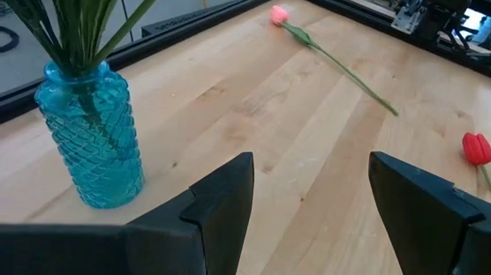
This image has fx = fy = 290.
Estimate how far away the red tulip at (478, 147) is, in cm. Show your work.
True size ≈ 4.4 cm
Edges: (478, 134), (478, 165)
Size in pixels = 165 − 134 = 31 px
Distance = focal length × true size / size in pixels = 290 × 4.4 / 31 = 41.2 cm
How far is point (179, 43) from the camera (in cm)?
47.3
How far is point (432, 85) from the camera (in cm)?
55.0
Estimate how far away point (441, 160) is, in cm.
39.8
